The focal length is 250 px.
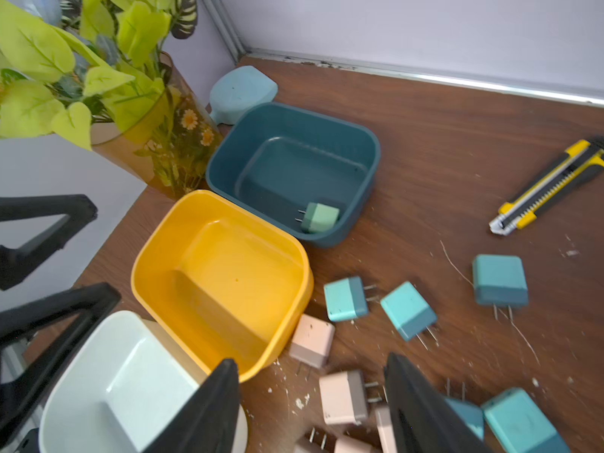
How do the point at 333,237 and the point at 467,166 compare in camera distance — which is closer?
the point at 333,237

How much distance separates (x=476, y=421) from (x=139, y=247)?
1.776ft

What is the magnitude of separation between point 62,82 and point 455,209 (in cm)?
47.0

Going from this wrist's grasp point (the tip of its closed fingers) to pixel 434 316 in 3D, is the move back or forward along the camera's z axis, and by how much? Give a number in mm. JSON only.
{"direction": "forward", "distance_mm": 169}

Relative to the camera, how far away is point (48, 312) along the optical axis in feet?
0.40

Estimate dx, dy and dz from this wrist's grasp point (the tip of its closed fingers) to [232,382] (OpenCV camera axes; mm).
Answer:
(-26, 0, -6)

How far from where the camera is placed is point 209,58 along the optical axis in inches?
23.42

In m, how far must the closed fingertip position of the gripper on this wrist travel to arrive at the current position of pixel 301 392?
0.24

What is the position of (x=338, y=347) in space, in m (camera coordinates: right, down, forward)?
(0.044, 0.137, 0.305)

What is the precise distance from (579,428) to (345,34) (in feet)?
1.83

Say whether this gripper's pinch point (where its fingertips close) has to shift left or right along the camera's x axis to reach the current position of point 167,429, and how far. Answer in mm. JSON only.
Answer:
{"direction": "left", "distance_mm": 36}

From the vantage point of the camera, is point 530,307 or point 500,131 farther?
point 500,131

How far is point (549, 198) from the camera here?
0.29m

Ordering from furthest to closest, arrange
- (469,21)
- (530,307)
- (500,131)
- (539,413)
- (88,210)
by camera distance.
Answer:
(500,131) → (469,21) → (530,307) → (539,413) → (88,210)

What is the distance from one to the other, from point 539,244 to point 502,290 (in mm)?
89

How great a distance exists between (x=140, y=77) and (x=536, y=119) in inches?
21.05

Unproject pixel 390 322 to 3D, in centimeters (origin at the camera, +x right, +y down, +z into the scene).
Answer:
(10.5, 10.6, 30.0)

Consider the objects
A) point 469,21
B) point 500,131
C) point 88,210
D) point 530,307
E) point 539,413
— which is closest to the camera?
point 88,210

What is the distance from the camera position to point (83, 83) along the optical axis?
268 millimetres

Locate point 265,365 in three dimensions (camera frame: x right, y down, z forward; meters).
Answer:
(-0.038, 0.139, 0.270)

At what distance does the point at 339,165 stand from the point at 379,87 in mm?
194

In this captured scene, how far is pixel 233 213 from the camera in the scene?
0.37 meters

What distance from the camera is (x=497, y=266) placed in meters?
0.27

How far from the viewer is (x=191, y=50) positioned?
0.56 meters

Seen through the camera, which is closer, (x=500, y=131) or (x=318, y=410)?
(x=318, y=410)

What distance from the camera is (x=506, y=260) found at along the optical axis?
26.3 centimetres

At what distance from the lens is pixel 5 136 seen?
0.23 metres
